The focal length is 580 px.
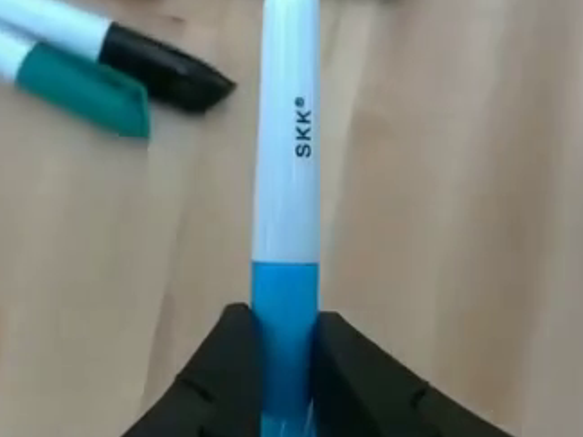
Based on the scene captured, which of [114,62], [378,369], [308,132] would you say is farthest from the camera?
[114,62]

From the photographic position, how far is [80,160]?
0.158m

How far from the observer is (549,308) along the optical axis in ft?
0.641

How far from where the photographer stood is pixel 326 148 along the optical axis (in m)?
0.176

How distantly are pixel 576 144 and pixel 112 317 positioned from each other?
0.156 m

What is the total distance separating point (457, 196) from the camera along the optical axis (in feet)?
0.614

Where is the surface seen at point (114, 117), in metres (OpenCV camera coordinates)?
(-0.047, -0.027, 0.152)

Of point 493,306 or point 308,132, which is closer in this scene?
point 308,132

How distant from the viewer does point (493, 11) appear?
0.189 metres

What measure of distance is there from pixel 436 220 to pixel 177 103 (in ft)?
0.284

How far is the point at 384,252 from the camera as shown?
0.595 feet

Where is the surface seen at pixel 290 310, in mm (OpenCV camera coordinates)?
(0, 15, 98)

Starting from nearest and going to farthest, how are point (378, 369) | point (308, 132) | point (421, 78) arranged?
point (378, 369) < point (308, 132) < point (421, 78)

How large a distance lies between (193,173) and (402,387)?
0.346 feet

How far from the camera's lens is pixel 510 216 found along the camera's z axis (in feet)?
0.630

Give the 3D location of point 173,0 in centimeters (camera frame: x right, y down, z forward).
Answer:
(-3.4, -6.1, 16.3)

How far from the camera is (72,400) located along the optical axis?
159mm

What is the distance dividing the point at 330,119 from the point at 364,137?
1.2cm

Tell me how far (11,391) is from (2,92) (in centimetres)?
8.3

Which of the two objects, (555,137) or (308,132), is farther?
(555,137)

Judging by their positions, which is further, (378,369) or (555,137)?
(555,137)

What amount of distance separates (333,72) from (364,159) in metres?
0.027

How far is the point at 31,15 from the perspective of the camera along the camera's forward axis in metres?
0.145
